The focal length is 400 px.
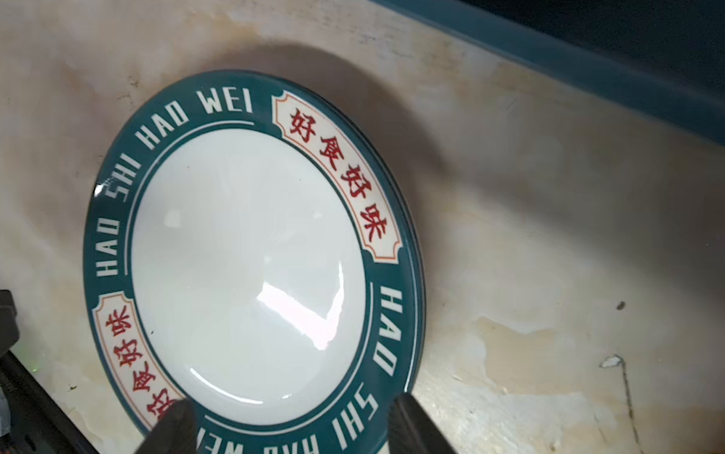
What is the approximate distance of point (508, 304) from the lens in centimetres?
18.8

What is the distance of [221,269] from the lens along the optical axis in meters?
0.218

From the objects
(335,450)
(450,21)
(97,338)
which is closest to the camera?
(450,21)

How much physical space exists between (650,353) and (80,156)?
33.2 cm

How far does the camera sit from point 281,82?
6.84 inches

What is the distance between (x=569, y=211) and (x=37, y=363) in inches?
14.82

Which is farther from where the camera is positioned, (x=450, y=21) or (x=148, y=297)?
(x=148, y=297)

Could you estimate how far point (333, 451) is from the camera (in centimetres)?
19.3

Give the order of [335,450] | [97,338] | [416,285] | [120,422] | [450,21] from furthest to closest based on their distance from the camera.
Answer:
[120,422] > [97,338] > [335,450] > [416,285] > [450,21]

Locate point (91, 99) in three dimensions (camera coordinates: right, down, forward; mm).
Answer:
(-191, -84, 247)

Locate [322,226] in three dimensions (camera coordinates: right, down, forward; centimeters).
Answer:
(-2.1, -0.1, 19.5)

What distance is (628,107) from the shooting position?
0.105 meters

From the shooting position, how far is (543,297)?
0.603 feet

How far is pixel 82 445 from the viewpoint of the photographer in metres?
0.281

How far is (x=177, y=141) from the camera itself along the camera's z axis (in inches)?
8.23

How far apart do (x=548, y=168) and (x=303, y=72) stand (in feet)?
0.397

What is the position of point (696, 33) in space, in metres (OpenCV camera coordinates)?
(0.113, -0.064, 0.156)

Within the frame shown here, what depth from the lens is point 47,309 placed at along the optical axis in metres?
0.281

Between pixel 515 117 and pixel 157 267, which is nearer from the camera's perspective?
pixel 515 117

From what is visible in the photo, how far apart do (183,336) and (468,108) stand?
193mm

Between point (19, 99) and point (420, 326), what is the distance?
1.109 ft

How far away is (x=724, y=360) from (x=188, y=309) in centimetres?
23.5

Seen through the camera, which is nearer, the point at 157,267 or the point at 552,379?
the point at 552,379
